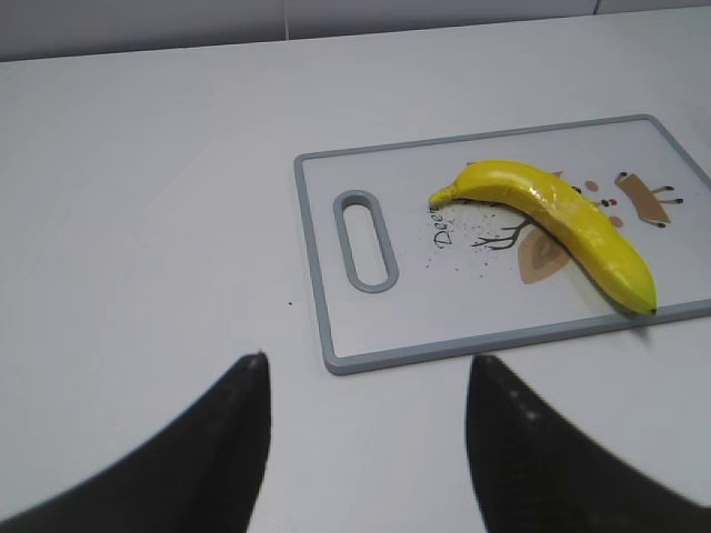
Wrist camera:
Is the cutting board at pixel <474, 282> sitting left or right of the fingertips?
Right.
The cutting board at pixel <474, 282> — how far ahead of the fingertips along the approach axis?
274 millimetres.
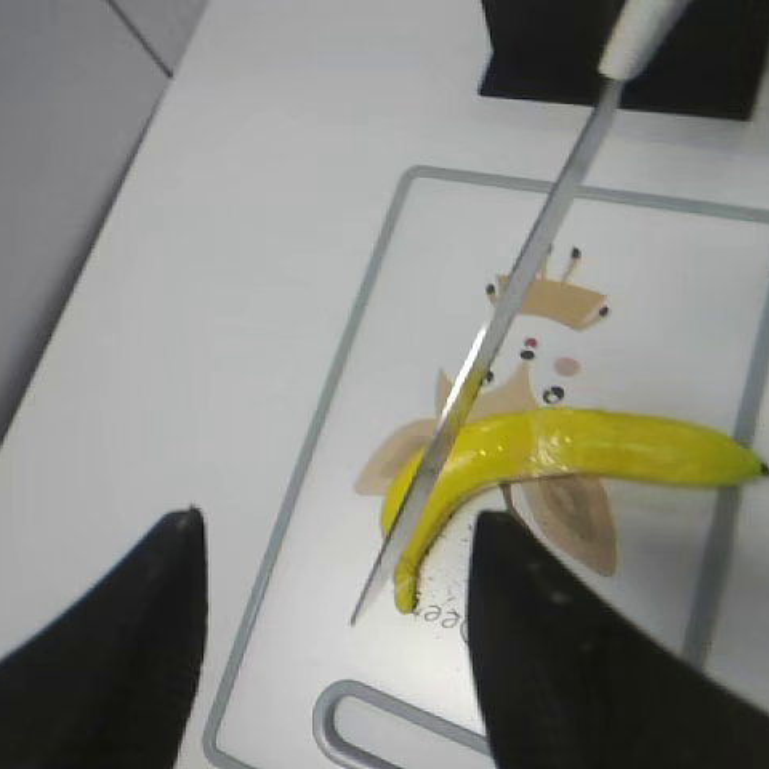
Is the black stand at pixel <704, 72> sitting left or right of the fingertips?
Right.
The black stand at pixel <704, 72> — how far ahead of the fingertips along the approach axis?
339 millimetres.
